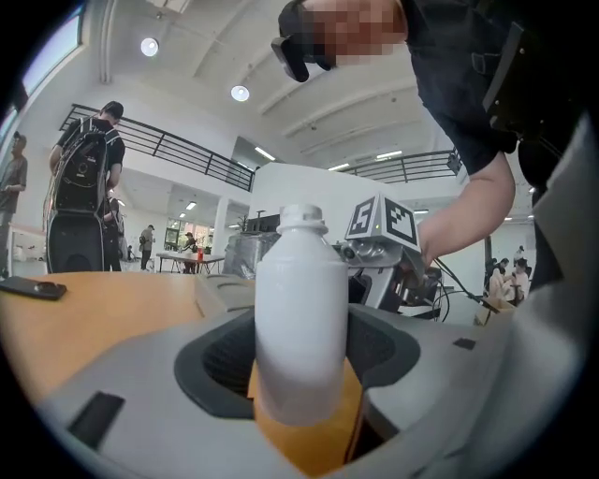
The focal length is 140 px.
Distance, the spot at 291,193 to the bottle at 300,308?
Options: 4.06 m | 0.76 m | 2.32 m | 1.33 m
4.06 m
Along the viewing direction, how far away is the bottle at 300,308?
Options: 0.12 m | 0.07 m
0.07 m
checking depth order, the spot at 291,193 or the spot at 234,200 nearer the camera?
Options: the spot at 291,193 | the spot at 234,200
the spot at 291,193
